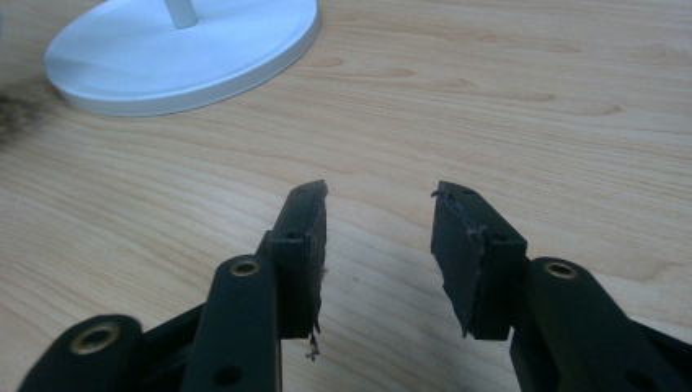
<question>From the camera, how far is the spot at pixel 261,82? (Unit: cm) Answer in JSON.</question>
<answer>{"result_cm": 23.5}</answer>
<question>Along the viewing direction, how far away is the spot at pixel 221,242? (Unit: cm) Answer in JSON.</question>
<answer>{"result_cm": 15.8}</answer>
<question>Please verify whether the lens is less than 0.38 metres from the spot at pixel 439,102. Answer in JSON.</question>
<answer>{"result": true}</answer>
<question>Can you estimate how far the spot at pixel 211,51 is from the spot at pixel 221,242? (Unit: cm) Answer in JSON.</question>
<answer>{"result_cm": 15.8}</answer>
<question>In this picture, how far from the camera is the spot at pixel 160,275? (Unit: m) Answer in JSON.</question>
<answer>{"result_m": 0.150}</answer>
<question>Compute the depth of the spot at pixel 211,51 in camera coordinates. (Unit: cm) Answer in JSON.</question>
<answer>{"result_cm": 24.9}</answer>
